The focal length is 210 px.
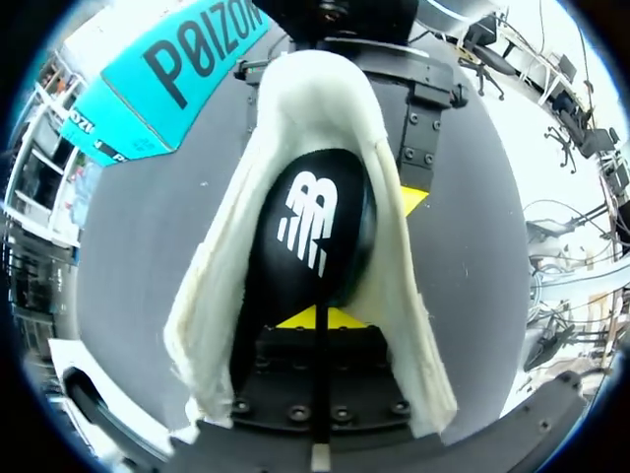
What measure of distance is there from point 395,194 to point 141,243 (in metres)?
0.256

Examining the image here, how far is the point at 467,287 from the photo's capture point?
138mm

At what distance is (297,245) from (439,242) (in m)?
0.121

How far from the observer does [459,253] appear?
14.6cm

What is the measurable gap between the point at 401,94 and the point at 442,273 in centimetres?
20.8

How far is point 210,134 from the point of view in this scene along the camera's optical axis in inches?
7.92

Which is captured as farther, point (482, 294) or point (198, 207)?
point (198, 207)

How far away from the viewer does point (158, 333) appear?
0.145 meters

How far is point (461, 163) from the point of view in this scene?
0.552ft

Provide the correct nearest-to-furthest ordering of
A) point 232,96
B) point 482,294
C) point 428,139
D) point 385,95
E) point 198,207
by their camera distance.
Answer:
point 428,139
point 482,294
point 198,207
point 385,95
point 232,96

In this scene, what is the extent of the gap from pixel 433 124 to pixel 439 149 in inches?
4.17

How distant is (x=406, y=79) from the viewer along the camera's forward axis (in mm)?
77

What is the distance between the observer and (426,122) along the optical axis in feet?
0.296

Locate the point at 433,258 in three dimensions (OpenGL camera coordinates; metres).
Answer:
(0.091, -0.021, -0.147)

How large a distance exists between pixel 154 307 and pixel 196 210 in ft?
0.375

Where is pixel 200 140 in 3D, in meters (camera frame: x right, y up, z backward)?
(-0.142, 0.109, -0.201)

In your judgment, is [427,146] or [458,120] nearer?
[427,146]

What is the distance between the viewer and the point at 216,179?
18.2 cm

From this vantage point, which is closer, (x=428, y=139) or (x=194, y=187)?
(x=428, y=139)

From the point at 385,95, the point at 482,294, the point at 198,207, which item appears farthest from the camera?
the point at 385,95

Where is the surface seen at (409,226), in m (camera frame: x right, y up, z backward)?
(0.072, 0.005, -0.156)

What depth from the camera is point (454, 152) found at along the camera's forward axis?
17.2cm

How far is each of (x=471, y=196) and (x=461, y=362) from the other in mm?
153
